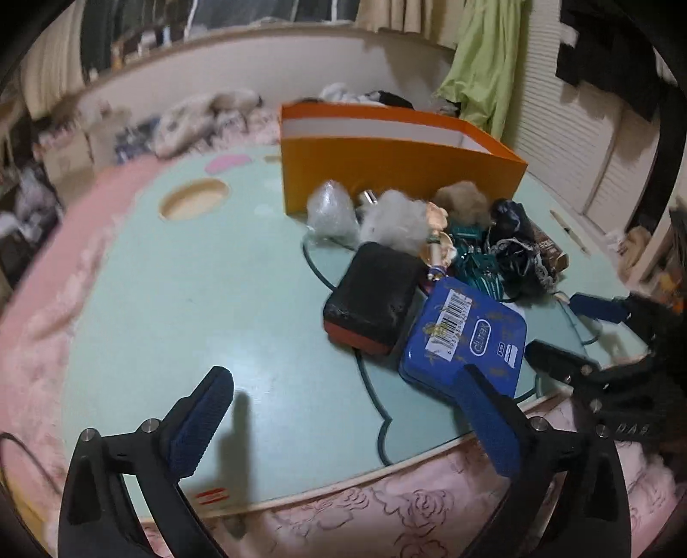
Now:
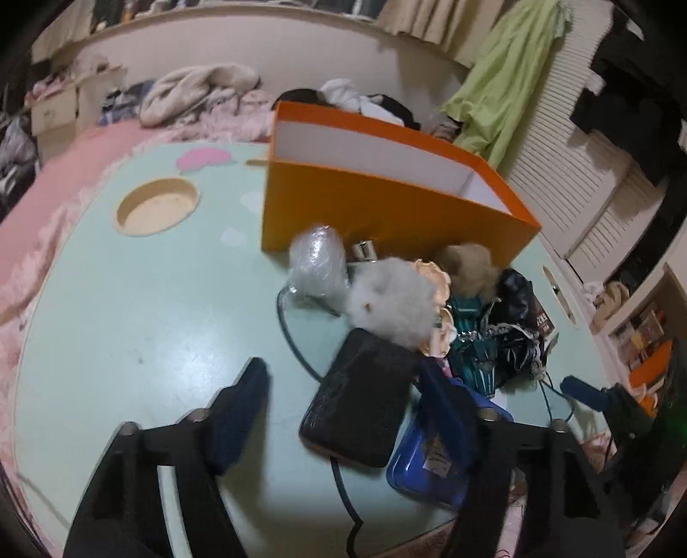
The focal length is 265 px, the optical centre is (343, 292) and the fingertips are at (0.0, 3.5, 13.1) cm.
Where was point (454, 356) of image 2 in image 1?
[458, 271]
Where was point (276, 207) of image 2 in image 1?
[291, 175]
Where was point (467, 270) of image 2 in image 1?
[459, 201]
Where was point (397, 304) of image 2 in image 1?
[394, 218]
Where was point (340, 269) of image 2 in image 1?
[349, 211]
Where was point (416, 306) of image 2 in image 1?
[411, 219]
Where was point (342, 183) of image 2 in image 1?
[340, 148]
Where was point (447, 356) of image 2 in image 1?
[450, 268]
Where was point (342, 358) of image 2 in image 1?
[353, 266]
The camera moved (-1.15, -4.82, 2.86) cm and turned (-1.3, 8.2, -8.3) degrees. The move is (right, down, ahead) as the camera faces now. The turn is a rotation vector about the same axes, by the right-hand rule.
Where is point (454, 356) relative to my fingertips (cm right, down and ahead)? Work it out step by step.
In image 1: (458, 271)
Lens distortion: too large to triangulate
Estimated depth ≈ 13.9 cm
Right of the camera ≈ 6.3 cm
Down from the camera ≈ 3.7 cm
From the fingertips = (right, down, depth) - fingertips = (6.3, 3.7, 13.9) - (0.0, 3.5, 13.1) = (6.3, 0.2, 0.8) cm
If I closed now, would that point be between the fingertips? no
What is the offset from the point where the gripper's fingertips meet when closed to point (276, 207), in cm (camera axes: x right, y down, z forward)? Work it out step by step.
In image 1: (291, 175)
Lens distortion: too large to triangulate
Estimated depth ≈ 13.9 cm
Right of the camera ≈ -3.7 cm
Down from the camera ≈ -4.7 cm
From the fingertips = (right, down, depth) - fingertips = (-3.7, -4.7, 13.9) - (0.0, 3.5, 13.1) = (-3.7, -8.2, 0.8) cm
If I closed now, would that point be between the fingertips? no
